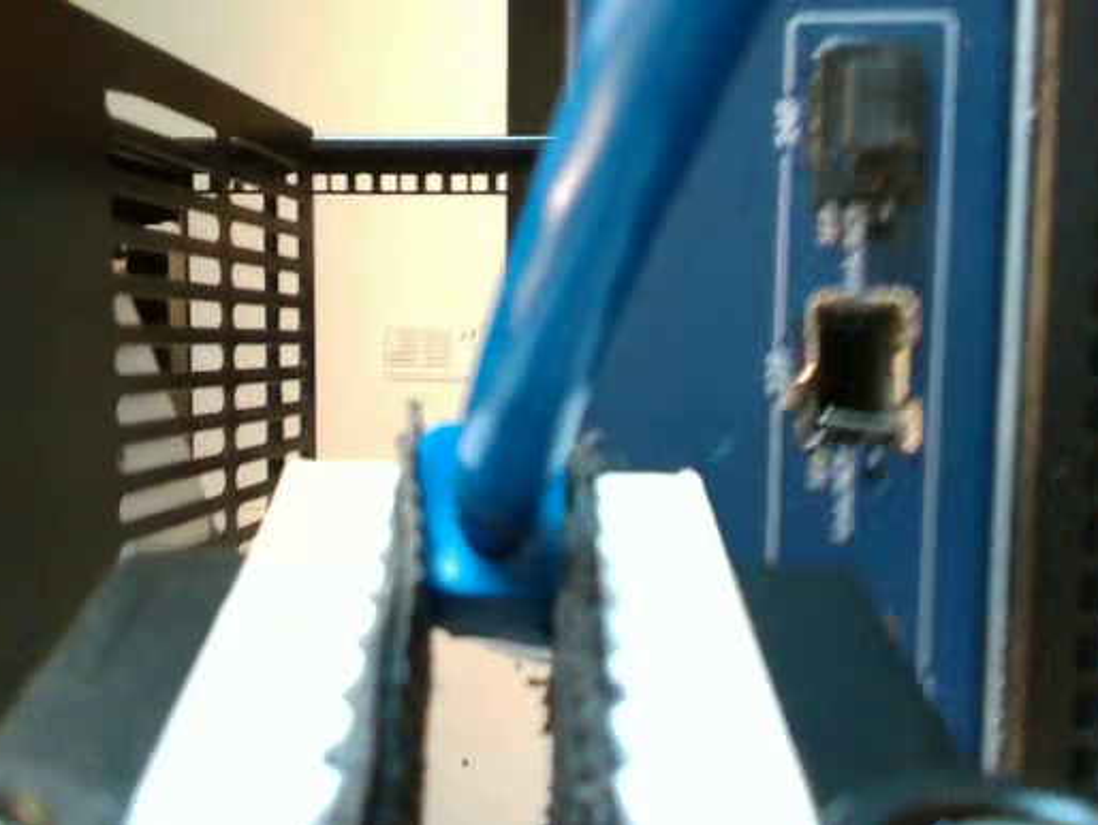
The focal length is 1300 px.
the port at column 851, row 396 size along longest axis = 1.5 cm
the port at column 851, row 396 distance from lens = 13.5 cm
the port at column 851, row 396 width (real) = 1.1 cm
